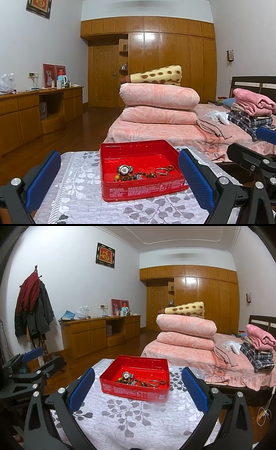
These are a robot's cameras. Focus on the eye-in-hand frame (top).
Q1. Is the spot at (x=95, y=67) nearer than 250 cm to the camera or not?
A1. no

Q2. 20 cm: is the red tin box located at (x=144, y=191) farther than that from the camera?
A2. yes

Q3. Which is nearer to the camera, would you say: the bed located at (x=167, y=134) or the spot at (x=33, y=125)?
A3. Of the bed located at (x=167, y=134) and the spot at (x=33, y=125), nearest the camera position is the bed located at (x=167, y=134).

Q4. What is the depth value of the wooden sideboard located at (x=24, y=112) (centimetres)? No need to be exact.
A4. Relative to the camera, the wooden sideboard located at (x=24, y=112) sits at a depth of 133 cm.

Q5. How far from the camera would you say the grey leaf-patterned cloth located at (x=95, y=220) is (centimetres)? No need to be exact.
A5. Along the camera's viewing axis, the grey leaf-patterned cloth located at (x=95, y=220) is 24 cm out.

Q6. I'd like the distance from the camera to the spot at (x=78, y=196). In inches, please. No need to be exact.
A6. Along the camera's viewing axis, the spot at (x=78, y=196) is 12 in out.

